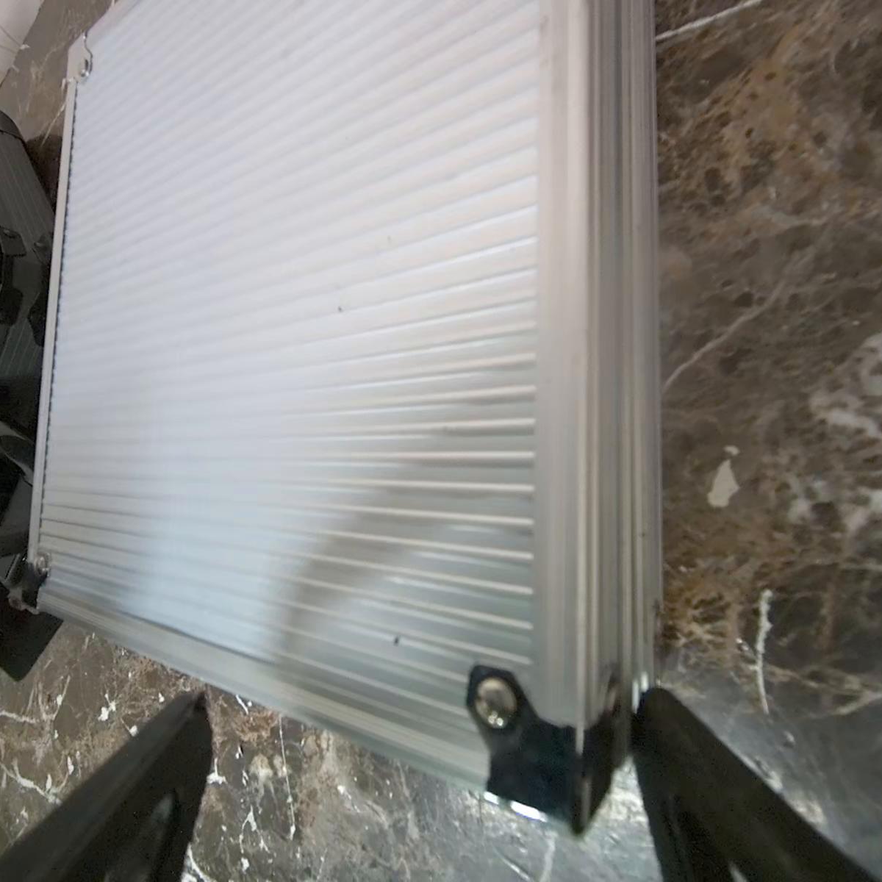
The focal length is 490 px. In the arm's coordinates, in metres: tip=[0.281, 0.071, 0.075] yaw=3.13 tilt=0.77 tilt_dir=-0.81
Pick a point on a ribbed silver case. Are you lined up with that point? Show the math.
Ribbed silver case: pixel (345, 457)
Spot straight below the gripper: (421, 719)
Offset right in the image: about -0.018 m
Offset up in the image: about 0.048 m
Image right, in the arm's axes = (cos(yaw), sin(yaw)) = (cos(3.13), sin(3.13)) = (-1.000, 0.012)
Image up, in the arm's axes = (-sin(yaw), cos(yaw)) = (-0.012, -1.000)
Move = offset right * image right + offset up * image up = -0.018 * (-1.000, 0.012) + 0.048 * (-0.012, -1.000) = (0.017, -0.048) m
Goal = tip + move = (0.281, 0.071) + (0.017, -0.048) = (0.298, 0.023) m
Length of the move = sqrt(0.017^2 + (-0.048)^2) = 0.051 m
Lined up (within 0.02 m)? 0.051 >= 0.02, so no
